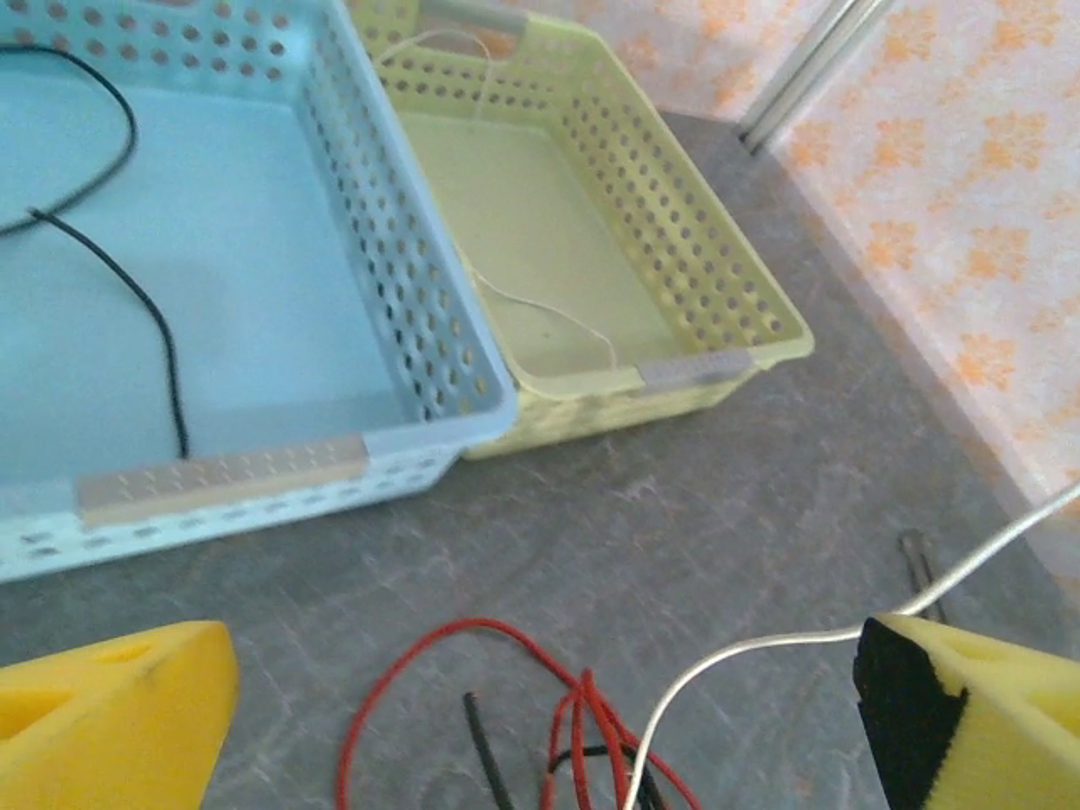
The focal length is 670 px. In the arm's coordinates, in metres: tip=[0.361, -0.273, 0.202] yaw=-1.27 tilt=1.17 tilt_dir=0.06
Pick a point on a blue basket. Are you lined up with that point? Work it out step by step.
Blue basket: pixel (267, 211)
Where the gripper would land if lowered vertically: (288, 803)
Error right in the image ≈ -0.073 m
Error up in the image ≈ 0.271 m
Image right, in the arm's axes = (cos(yaw), sin(yaw)) = (cos(-1.27), sin(-1.27)) = (0.296, -0.955)
Image up, in the arm's axes = (-sin(yaw), cos(yaw)) = (0.955, 0.296)
Move = error right · image right + error up · image up = -0.073 · (0.296, -0.955) + 0.271 · (0.955, 0.296) = (0.237, 0.150) m
Target = tip + move = (0.361, -0.273) + (0.237, 0.150) = (0.598, -0.123) m
Length of the move = √(0.237² + 0.150²) = 0.280 m
Lined up (within 0.02 m)? 0.280 ≥ 0.02, so no
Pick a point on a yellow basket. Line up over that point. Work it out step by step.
Yellow basket: pixel (579, 211)
Where the gripper would land if lowered vertically: (288, 803)
Error right in the image ≈ 0.123 m
Error up in the image ≈ 0.382 m
Image right, in the arm's axes = (cos(yaw), sin(yaw)) = (cos(-1.27), sin(-1.27)) = (0.296, -0.955)
Image up, in the arm's axes = (-sin(yaw), cos(yaw)) = (0.955, 0.296)
Move = error right · image right + error up · image up = 0.123 · (0.296, -0.955) + 0.382 · (0.955, 0.296) = (0.401, -0.004) m
Target = tip + move = (0.361, -0.273) + (0.401, -0.004) = (0.762, -0.277) m
Length of the move = √(0.401² + (-0.004)²) = 0.401 m
Already lined up (within 0.02 m)? 0.401 ≥ 0.02, so no
